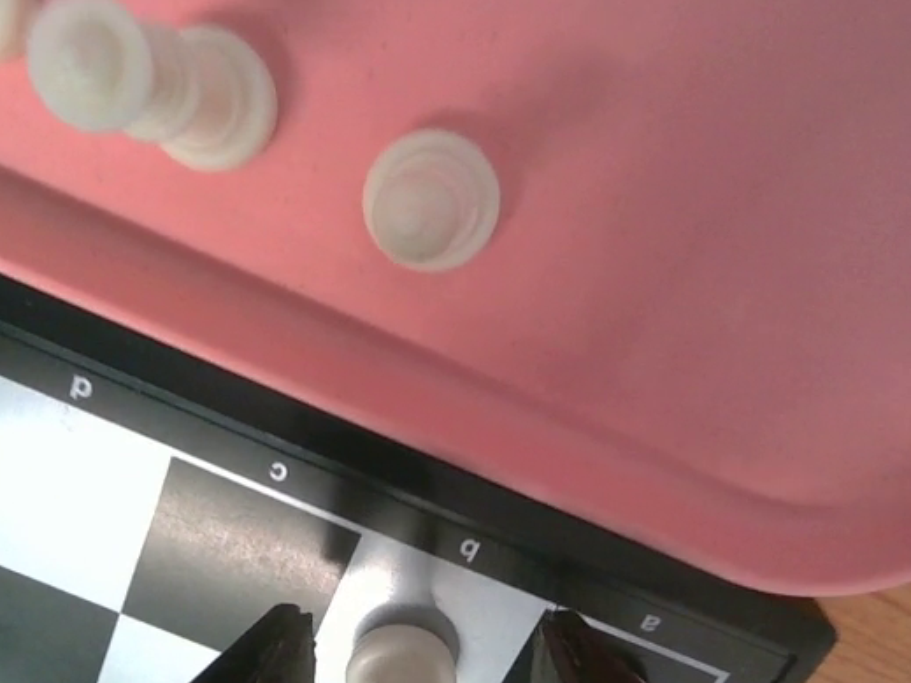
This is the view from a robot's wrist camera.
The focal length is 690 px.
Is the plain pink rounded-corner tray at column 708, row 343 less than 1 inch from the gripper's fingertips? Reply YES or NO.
NO.
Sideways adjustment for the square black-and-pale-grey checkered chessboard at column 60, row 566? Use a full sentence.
The lateral shift required before the jaws line up with the square black-and-pale-grey checkered chessboard at column 60, row 566 is 2.4 inches left.
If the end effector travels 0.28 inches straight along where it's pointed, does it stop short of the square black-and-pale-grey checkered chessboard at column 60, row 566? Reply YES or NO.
YES.
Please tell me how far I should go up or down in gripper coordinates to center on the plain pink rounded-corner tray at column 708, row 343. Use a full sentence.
The gripper's vertical error to the plain pink rounded-corner tray at column 708, row 343, expressed in its own frame, is 1.3 inches up.
